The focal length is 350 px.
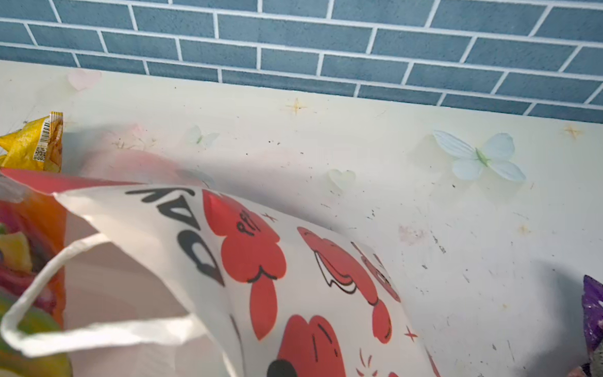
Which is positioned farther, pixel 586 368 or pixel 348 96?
pixel 348 96

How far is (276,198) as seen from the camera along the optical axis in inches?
16.61

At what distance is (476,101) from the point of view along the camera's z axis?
1.896 feet

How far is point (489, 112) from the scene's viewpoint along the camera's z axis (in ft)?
1.839

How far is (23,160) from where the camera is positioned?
32.8 cm

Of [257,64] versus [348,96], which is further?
[348,96]

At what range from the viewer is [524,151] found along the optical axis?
1.708 ft

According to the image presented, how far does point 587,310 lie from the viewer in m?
0.343

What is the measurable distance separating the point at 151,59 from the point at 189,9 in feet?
0.343

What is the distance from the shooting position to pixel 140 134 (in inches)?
17.82

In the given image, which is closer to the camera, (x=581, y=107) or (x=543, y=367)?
(x=543, y=367)

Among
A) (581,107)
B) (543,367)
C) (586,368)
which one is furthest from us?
(581,107)

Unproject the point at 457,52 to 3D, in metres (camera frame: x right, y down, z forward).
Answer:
(0.200, -0.164, 0.523)

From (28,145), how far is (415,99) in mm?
522

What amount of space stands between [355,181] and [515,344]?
0.220 meters

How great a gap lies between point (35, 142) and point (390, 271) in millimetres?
399

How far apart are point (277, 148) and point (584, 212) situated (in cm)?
36.7

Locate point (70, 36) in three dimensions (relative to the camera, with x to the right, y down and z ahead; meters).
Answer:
(-0.359, -0.221, 0.511)

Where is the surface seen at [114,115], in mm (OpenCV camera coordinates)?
(-265, -96, 467)

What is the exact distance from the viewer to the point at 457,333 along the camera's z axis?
1.167 feet

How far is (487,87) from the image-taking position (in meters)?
0.561

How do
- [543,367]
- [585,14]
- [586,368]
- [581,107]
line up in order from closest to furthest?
[586,368] < [543,367] < [585,14] < [581,107]

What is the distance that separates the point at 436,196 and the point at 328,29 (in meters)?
0.248
